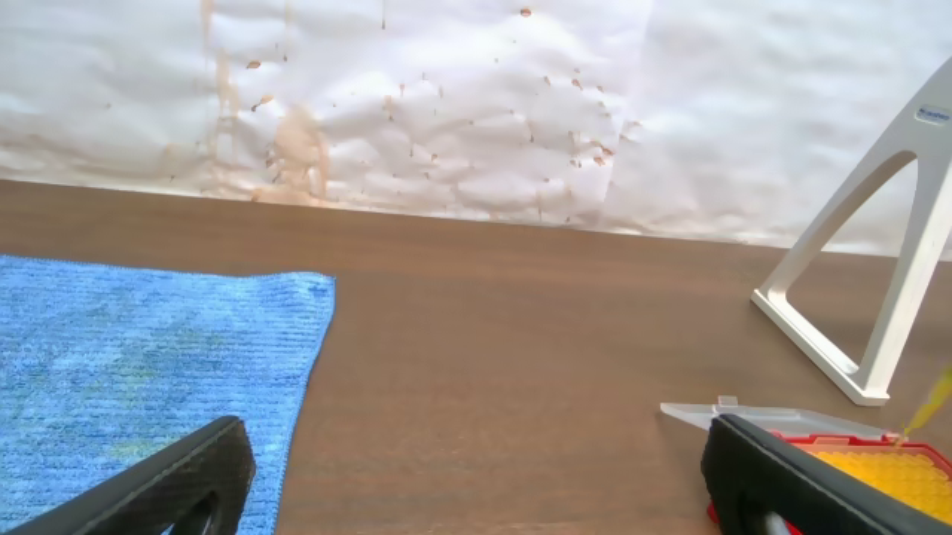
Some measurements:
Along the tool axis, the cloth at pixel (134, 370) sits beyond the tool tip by 17.4 centimeters.
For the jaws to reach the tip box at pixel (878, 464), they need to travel 22.2 centimeters to the right, 14.2 centimeters down and 13.4 centimeters forward.
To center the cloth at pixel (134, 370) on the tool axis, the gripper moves 23.8 centimeters to the left and 13.2 centimeters down.
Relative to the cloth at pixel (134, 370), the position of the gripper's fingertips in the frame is lower.
